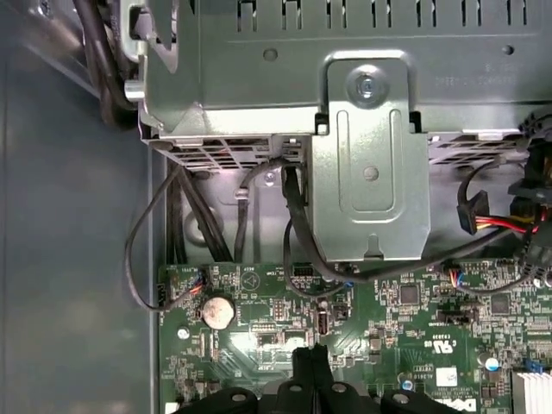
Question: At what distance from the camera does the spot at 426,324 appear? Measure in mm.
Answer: 218 mm

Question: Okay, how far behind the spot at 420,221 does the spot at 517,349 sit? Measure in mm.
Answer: 78 mm

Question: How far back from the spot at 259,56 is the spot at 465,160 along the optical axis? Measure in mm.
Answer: 72 mm

